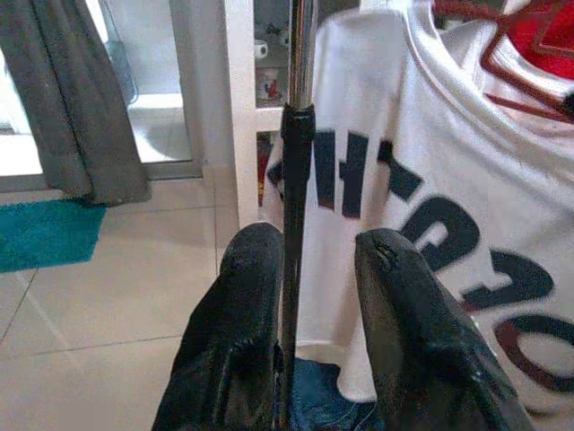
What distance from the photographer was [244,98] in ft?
2.881

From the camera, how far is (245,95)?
2.869 ft

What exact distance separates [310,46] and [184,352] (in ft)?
0.887

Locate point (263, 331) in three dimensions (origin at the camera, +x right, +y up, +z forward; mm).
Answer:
(-5, -20, 64)

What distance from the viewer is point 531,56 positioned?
0.369 m

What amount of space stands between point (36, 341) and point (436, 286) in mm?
1108

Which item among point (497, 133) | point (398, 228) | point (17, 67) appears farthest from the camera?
point (17, 67)

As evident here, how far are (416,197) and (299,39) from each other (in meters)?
0.172

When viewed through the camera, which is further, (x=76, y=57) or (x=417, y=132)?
(x=76, y=57)

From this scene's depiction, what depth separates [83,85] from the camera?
3.175 ft

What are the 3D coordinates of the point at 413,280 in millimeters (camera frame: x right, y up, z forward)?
(23, -12, 71)

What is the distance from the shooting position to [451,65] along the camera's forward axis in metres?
0.269

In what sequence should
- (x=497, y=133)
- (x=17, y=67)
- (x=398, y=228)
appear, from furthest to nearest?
(x=17, y=67) > (x=398, y=228) > (x=497, y=133)

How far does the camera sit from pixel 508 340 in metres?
0.345

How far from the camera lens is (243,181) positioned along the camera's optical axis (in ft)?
3.298

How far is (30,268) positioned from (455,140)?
119.1cm

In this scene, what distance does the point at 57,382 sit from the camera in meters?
0.845

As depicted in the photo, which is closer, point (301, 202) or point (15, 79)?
point (301, 202)

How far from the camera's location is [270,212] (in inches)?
17.87

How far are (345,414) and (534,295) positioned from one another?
58.8cm

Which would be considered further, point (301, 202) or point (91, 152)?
point (91, 152)

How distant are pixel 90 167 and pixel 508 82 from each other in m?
1.118

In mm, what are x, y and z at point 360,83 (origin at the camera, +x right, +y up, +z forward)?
(63, 122, 333)
